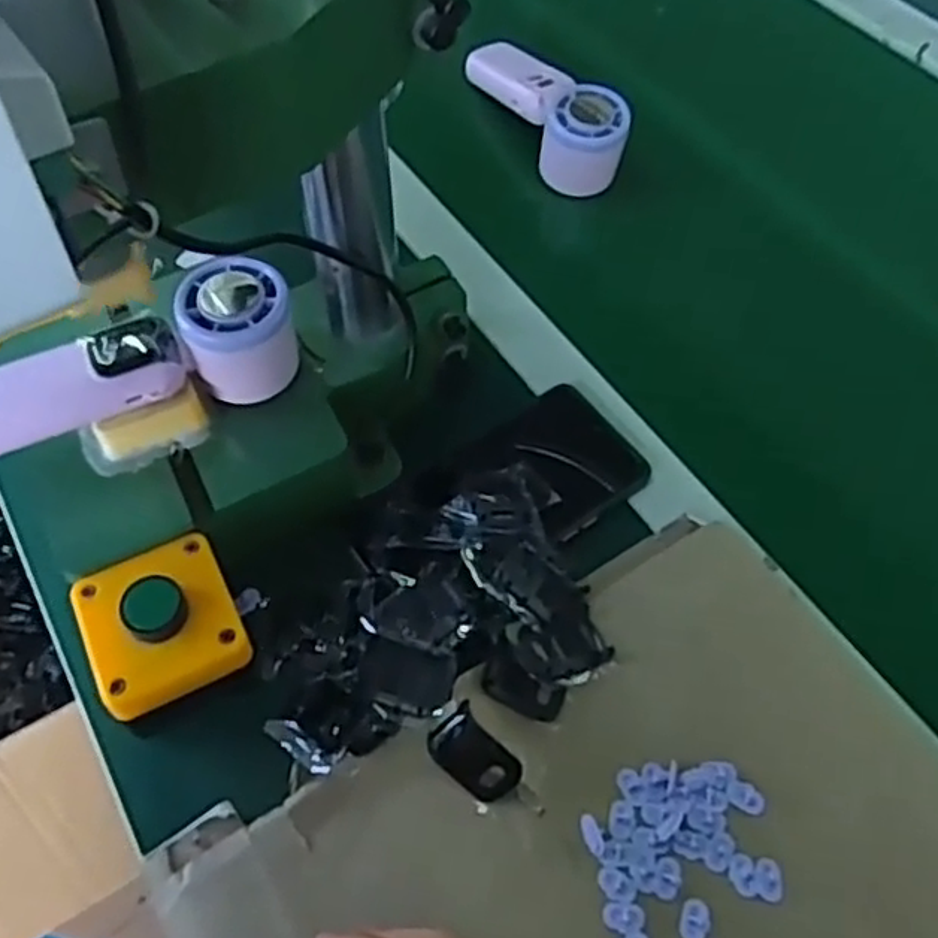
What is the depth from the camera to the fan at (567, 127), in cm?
66.3
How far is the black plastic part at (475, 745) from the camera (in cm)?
41.3
